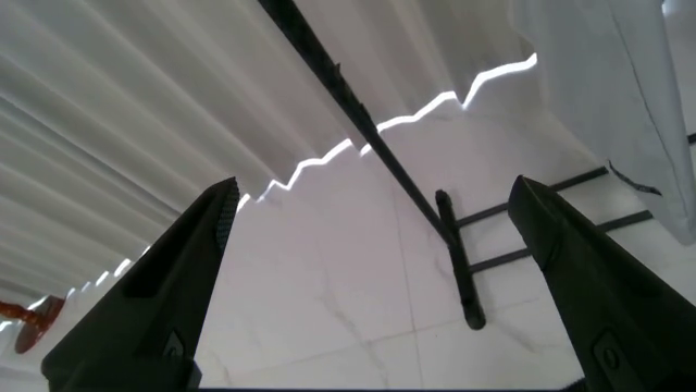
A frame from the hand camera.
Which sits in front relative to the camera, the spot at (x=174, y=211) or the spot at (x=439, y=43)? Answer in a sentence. That would be the spot at (x=439, y=43).
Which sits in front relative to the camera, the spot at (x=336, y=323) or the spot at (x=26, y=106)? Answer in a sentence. That would be the spot at (x=336, y=323).
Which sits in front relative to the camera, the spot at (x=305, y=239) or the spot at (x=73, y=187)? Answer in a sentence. That would be the spot at (x=305, y=239).
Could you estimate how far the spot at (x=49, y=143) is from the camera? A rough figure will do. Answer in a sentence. It's roughly 134 centimetres from the lens.
